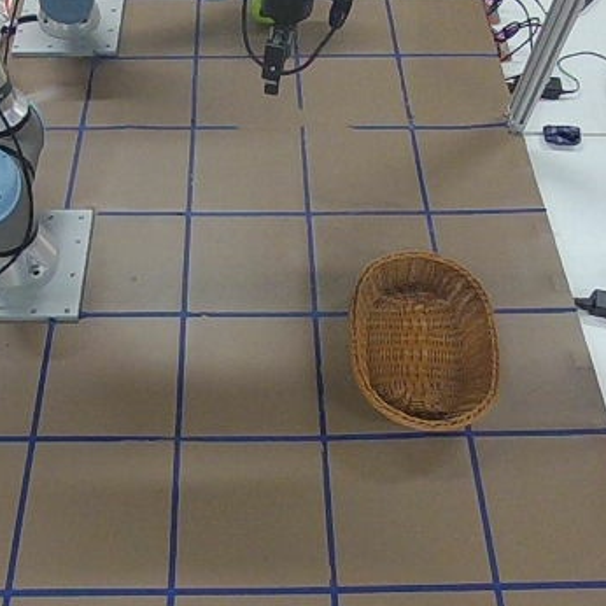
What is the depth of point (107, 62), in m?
1.528
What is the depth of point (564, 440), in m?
1.057
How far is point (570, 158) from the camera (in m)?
1.474
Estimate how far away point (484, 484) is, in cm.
102.3
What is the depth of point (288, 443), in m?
1.058
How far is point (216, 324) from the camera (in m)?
1.174
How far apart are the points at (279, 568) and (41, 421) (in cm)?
45.9
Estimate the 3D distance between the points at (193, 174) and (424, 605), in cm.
92.3
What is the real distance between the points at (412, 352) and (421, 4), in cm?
103.3
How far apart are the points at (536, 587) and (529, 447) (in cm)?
21.9
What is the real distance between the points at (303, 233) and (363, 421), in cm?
40.9
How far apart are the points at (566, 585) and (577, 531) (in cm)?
8.6
